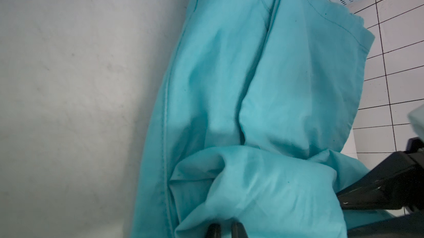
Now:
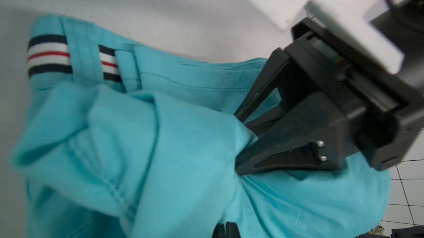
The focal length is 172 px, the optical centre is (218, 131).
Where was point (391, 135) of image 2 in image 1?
moved
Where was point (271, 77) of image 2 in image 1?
moved
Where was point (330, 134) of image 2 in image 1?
moved
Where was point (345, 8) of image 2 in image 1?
out of view
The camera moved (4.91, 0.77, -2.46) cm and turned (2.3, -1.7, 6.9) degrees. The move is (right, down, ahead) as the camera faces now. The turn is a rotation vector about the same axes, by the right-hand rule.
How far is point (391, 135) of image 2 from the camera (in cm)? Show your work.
In image 1: it moved, so can't triangulate
Depth by eye ≈ 8.6 cm
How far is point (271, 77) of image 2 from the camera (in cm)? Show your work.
In image 1: it moved, so can't triangulate
Depth by eye ≈ 12.8 cm
